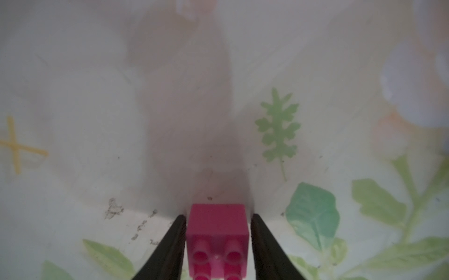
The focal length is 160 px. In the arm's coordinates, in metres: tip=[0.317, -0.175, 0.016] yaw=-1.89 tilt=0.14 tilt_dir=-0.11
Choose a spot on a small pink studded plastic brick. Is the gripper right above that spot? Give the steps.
Small pink studded plastic brick: pixel (217, 225)
Going straight down, the gripper lands at: (219, 224)
Offset right in the image ~ -0.001 m
Offset up in the image ~ 0.009 m
Image right, in the arm's axes = (cos(yaw), sin(yaw)) = (cos(-1.89), sin(-1.89)) = (-0.314, -0.949)
Image up, in the arm's axes = (-sin(yaw), cos(yaw)) = (0.949, -0.314)
Move = offset right * image right + offset up * image up = -0.001 * (-0.314, -0.949) + 0.009 * (0.949, -0.314) = (0.009, -0.002) m
New position = tip + move = (0.317, -0.175) + (0.009, -0.002) = (0.326, -0.177) m
Distance to move = sqrt(0.009**2 + (-0.002)**2) = 0.009 m
Lined up (within 0.02 m)? 0.009 < 0.02, so yes
